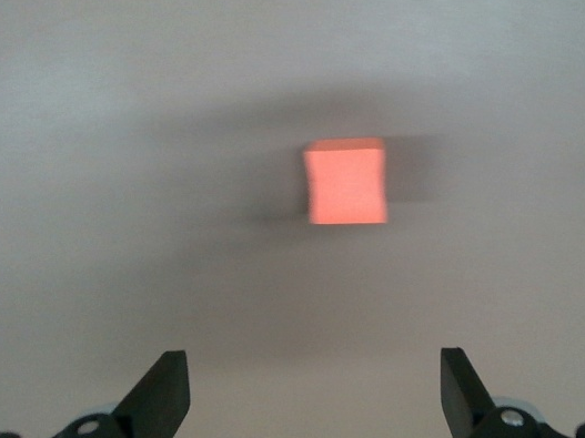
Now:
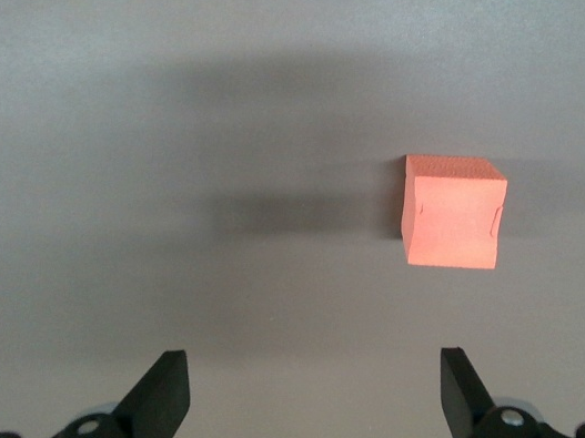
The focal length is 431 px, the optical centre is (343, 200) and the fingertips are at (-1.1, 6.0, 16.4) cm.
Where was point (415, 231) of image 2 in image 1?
[316, 195]
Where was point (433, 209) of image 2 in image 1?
[327, 175]
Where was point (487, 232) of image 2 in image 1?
[373, 189]
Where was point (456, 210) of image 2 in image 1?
[345, 174]
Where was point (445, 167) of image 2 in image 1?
[335, 145]
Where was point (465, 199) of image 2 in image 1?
[351, 165]
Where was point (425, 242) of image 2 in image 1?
[324, 202]
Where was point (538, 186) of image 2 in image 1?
[422, 157]
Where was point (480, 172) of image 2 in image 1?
[362, 145]
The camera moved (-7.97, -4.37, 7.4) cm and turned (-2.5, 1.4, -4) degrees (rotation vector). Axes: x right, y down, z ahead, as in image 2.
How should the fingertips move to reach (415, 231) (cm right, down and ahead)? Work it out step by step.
In image 1: (316, 195)
Lens distortion: small
With the camera's turn undone = (316, 195) rotated by (2.5, -1.4, 4) degrees = (306, 174)
Shift in x = 306 - 415 = -109 px
Pixels from centre = 306 - 343 = -37 px
Depth = (focal length * move right - pixels from centre * move ahead) / shift = (431 * (-7.97) - (-37) * 7.4) / (-109) = (-3435.07 - (-273.8)) / (-109) = -3161.27 / (-109) = 29.0 cm
Right of the camera = (x - centre x) * depth / focal length = (415 - 343) * 29.0 / 431 = 4.8 cm
Down from the camera = (y - centre y) * depth / focal length = (231 - 200) * 29.0 / 431 = 2.1 cm
From the fingertips = (right, down, depth) - fingertips = (4.8, 2.1, 29.0) - (-1.1, 6.0, 16.4) = (5.9, -3.9, 12.6) cm
If I closed now, would that point be between the fingertips? no
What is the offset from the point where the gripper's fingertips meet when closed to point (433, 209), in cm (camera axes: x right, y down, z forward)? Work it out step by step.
In image 1: (327, 175)
Lens distortion: small
With the camera's turn undone = (327, 175) rotated by (2.5, -1.4, 4) degrees = (319, 155)
Shift in x = 319 - 433 = -114 px
Pixels from centre = 319 - 343 = -24 px
Depth = (focal length * move right - pixels from centre * move ahead) / shift = (431 * (-7.97) - (-24) * 7.4) / (-114) = (-3435.07 - (-177.6)) / (-114) = -3257.47 / (-114) = 28.6 cm
Right of the camera = (x - centre x) * depth / focal length = (433 - 343) * 28.6 / 431 = 6.0 cm
Down from the camera = (y - centre y) * depth / focal length = (209 - 200) * 28.6 / 431 = 0.6 cm
From the fingertips = (right, down, depth) - fingertips = (6.0, 0.6, 28.6) - (-1.1, 6.0, 16.4) = (7.1, -5.4, 12.2) cm
If I closed now, would that point be between the fingertips? no
